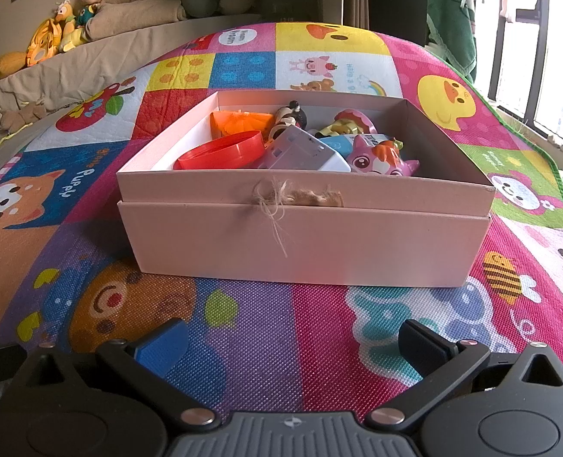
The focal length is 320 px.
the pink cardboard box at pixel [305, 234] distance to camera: 157mm.
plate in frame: N.
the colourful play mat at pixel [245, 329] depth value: 156mm.
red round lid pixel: [224, 154]
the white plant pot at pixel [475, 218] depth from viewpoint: Not in frame.
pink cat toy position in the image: [383, 163]
